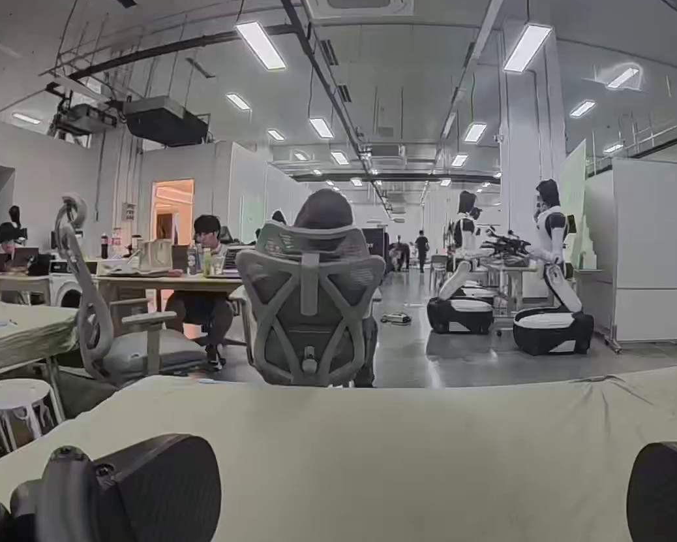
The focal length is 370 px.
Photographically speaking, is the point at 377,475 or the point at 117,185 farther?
the point at 117,185

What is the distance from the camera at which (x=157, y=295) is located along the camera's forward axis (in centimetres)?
274.0

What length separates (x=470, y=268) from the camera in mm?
3768

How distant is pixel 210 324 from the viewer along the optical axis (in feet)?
8.942

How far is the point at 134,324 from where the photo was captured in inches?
55.01

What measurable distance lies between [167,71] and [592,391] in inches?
325.98

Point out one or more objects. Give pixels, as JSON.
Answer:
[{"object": "white stool", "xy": [17, 405]}]

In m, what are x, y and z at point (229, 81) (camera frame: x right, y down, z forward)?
(-2.469, -3.910, 7.134)

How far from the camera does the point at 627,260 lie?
2.545 metres

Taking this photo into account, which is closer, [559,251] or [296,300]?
[296,300]

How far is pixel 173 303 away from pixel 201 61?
20.063 feet

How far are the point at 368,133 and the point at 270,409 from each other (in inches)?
329.57

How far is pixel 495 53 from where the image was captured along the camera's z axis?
5675mm

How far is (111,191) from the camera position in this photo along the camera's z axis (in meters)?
6.522

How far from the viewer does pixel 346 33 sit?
6048 millimetres

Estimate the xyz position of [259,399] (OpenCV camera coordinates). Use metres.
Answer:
(-0.241, 0.372, 1.047)

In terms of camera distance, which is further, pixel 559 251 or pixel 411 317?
pixel 411 317

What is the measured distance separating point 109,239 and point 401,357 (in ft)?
8.656
